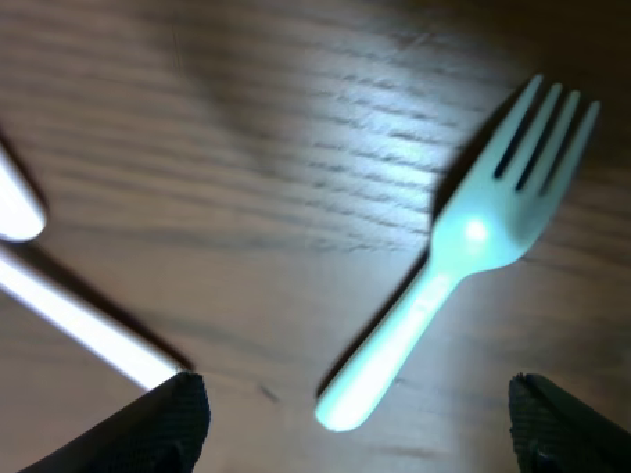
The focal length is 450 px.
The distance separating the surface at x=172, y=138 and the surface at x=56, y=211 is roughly 54 millimetres.
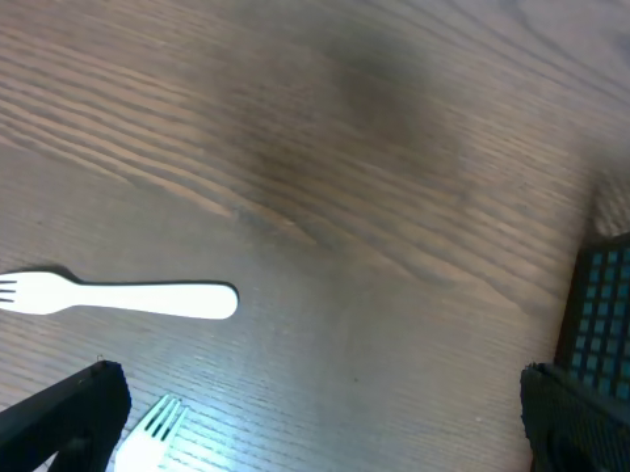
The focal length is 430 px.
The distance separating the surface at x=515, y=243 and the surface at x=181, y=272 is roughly 246 millimetres.
